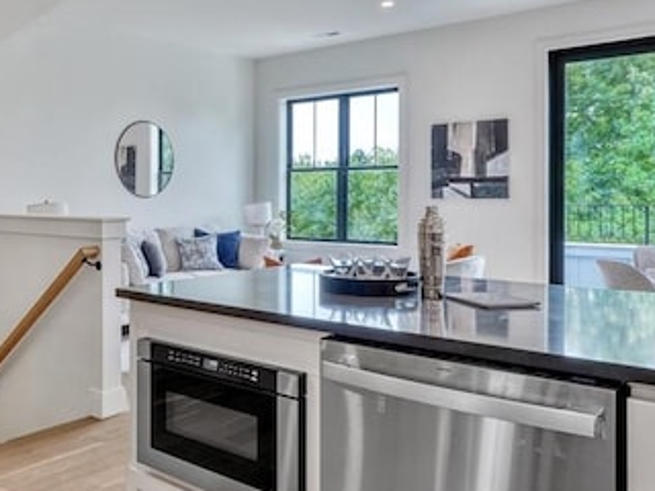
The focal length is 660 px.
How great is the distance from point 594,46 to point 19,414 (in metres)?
5.41

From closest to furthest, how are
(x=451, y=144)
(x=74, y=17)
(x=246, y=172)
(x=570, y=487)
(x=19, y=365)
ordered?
(x=570, y=487) → (x=19, y=365) → (x=74, y=17) → (x=451, y=144) → (x=246, y=172)

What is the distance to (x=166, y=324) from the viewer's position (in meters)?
2.08

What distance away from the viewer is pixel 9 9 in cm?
413

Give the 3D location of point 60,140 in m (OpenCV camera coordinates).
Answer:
(-2.45, -0.96, 5.71)

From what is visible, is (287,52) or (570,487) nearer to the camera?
(570,487)

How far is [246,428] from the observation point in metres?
1.92

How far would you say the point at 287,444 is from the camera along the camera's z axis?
1821mm

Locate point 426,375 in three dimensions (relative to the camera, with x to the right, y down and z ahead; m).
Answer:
(0.21, 0.29, 1.58)

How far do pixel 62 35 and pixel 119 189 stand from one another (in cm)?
158

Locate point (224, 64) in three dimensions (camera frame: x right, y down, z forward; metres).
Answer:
(-1.23, -2.15, 7.61)

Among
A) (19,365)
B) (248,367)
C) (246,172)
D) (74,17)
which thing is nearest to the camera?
(248,367)

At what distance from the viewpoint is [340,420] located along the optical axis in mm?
1735

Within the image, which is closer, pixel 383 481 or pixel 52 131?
pixel 383 481

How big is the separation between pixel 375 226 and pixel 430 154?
1.02m

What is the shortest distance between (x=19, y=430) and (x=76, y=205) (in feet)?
8.39

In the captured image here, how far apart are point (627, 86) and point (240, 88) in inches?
160

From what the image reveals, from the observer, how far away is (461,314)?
1.85 m

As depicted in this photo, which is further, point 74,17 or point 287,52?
point 287,52

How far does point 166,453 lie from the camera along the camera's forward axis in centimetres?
209

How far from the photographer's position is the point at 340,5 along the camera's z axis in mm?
5746

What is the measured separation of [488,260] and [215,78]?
3576mm

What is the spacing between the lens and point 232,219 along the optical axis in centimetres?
778
